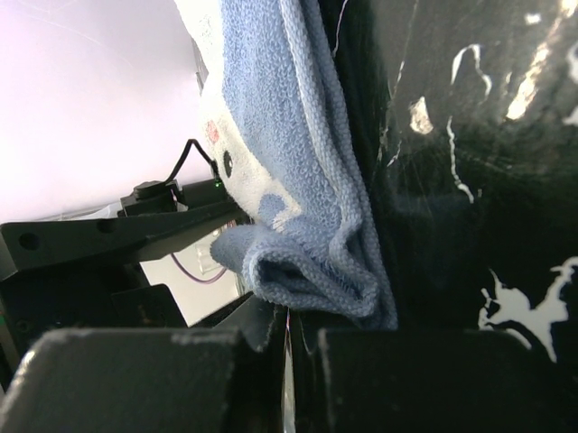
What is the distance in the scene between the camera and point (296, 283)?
91mm

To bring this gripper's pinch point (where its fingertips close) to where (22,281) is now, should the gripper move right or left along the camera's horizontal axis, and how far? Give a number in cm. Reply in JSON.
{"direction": "left", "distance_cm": 11.0}

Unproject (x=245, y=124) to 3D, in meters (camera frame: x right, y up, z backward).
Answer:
(-0.015, 0.031, -0.115)

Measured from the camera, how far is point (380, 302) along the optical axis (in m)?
0.087

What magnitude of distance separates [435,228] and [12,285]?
16.0cm

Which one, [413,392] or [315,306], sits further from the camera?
[315,306]

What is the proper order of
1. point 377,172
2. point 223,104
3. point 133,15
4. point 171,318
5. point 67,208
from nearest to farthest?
point 377,172
point 223,104
point 171,318
point 133,15
point 67,208

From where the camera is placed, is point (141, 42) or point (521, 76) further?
point (141, 42)

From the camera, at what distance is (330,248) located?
3.36 inches

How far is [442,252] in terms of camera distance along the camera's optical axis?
66mm

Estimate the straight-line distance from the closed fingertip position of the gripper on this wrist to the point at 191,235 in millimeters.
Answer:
78

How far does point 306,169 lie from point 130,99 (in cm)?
71.8

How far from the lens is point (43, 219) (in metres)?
0.805

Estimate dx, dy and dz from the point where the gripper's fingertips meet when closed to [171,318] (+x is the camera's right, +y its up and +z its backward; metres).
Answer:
(-0.071, -0.040, -0.062)

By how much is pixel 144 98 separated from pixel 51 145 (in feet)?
0.678

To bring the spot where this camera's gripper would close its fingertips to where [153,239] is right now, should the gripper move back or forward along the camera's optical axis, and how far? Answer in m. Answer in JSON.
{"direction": "forward", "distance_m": 0.029}

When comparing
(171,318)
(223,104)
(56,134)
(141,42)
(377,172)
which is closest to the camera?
(377,172)

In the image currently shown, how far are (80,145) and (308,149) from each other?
78.3cm

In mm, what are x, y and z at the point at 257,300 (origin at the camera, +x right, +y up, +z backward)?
(-9, -22, -96)

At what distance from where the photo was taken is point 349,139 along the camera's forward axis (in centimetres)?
8.7

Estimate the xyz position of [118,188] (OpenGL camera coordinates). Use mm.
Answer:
(-409, 76, -827)

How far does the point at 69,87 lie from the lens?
640mm

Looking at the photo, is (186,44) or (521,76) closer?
(521,76)

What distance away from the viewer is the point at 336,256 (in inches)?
3.29

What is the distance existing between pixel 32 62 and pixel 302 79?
2.338ft

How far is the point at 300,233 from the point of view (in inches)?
3.69
